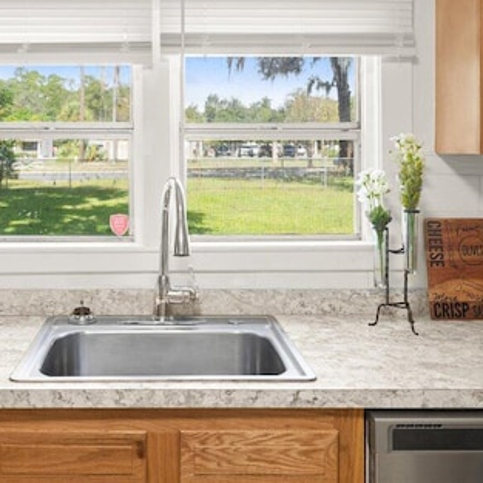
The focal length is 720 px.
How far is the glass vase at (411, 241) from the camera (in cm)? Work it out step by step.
Endpoints: (411, 209), (411, 273)
Physical size ≈ 20.0 cm
Size in pixels = 273 - 209 = 64 px
Depth = focal length * physical size / size in pixels = 720 * 20.0 / 64 = 225.0 cm
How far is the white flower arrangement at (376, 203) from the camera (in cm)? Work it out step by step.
Endpoints: (367, 170), (382, 230)
Physical size ≈ 19.5 cm
Size in pixels = sqrt((382 - 367)^2 + (230 - 170)^2) = 62 px
Depth = focal length * physical size / size in pixels = 720 * 19.5 / 62 = 226.5 cm
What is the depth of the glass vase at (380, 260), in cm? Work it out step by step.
Endpoints: (380, 226), (382, 288)
Physical size ≈ 19.9 cm
Size in pixels = sqrt((382 - 380)^2 + (288 - 226)^2) = 62 px
Depth = focal length * physical size / size in pixels = 720 * 19.9 / 62 = 231.1 cm
